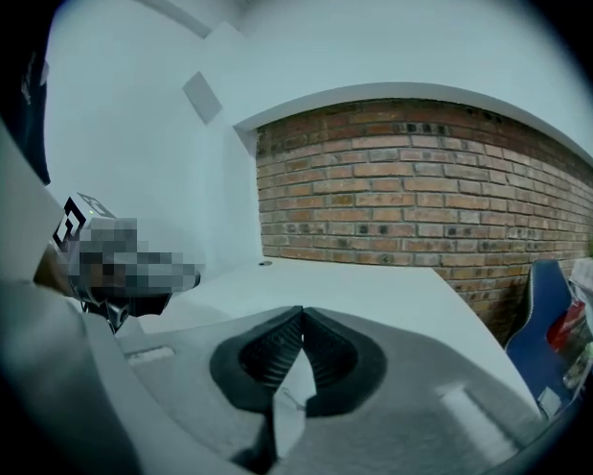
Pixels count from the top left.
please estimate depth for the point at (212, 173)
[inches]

20.8 in

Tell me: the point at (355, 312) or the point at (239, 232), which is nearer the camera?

the point at (355, 312)

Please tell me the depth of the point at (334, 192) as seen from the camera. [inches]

22.9 in

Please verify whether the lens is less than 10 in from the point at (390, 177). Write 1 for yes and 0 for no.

0

